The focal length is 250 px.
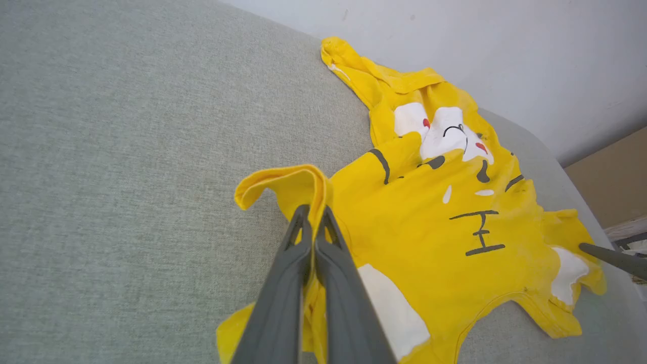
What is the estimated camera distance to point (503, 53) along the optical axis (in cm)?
54.0

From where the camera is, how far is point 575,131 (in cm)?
78.3

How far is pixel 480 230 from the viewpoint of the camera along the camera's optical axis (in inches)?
8.94

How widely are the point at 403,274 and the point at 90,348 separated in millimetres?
176

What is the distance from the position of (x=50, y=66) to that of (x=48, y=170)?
0.090 m

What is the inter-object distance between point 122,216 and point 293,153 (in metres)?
0.116

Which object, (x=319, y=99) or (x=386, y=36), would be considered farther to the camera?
(x=386, y=36)

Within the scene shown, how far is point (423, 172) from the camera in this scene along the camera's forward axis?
0.222 meters

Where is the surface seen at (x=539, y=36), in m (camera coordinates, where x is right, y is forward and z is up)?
(0.459, 0.506, 0.296)

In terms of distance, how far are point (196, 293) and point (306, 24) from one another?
482 mm

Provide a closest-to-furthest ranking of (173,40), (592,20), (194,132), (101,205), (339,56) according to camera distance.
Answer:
(101,205) < (194,132) < (173,40) < (339,56) < (592,20)

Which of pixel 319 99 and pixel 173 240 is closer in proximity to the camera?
pixel 173 240

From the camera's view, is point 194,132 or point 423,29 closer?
point 194,132

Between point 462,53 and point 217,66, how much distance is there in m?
0.532

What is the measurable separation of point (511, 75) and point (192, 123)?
0.718 m

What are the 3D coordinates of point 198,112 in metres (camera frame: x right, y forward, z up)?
(-0.093, 0.188, 0.048)

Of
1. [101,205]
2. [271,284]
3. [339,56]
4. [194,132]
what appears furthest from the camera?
[339,56]

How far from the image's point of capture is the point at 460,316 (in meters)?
0.174

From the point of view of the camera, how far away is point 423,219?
0.209 m

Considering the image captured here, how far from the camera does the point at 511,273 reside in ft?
0.707

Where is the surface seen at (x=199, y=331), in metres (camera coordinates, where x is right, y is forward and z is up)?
(-0.063, 0.126, -0.080)

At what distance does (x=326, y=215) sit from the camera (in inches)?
3.74

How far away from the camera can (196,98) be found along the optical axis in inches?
7.68
